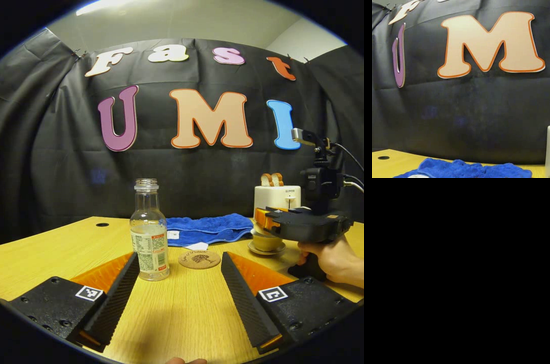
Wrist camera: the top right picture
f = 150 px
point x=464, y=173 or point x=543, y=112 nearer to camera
point x=464, y=173
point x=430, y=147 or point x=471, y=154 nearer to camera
point x=471, y=154
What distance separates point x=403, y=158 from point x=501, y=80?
about 55 centimeters
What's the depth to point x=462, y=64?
about 51 centimeters
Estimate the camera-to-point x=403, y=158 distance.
about 52 centimeters
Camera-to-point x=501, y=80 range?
about 45 centimeters
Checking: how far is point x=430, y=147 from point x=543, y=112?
about 48 centimeters
